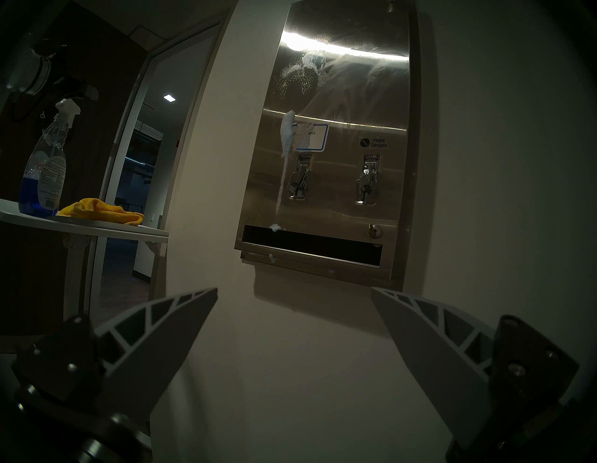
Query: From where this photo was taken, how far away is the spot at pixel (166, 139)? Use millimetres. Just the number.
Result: 3836
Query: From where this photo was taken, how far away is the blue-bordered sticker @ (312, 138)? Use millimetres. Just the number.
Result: 424
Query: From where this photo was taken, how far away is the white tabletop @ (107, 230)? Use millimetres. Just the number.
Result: 479
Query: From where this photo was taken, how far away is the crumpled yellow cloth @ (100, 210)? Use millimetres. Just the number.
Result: 518
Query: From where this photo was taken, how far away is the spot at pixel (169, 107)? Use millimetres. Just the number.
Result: 3092
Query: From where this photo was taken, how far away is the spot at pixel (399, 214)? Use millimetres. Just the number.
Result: 341
